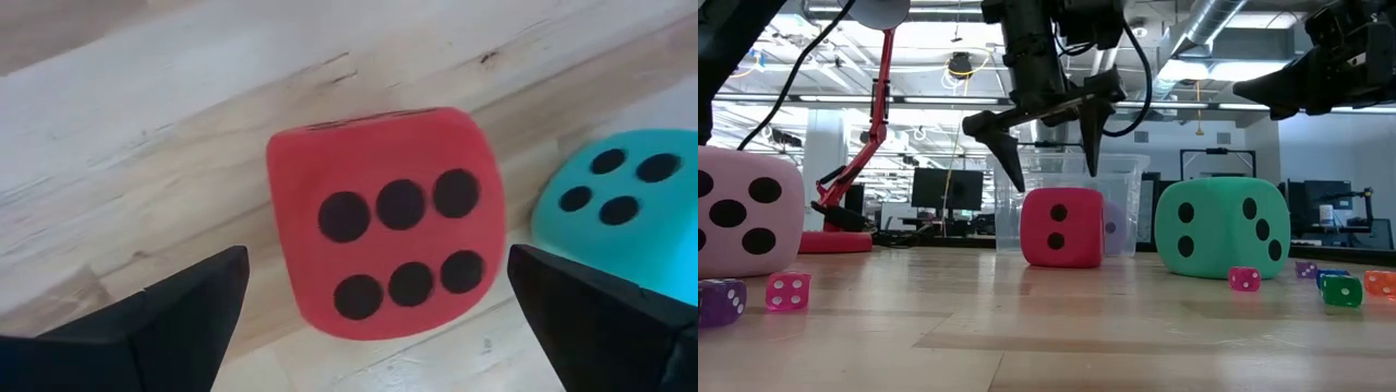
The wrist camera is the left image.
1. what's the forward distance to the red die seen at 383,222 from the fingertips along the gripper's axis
~0.7 cm
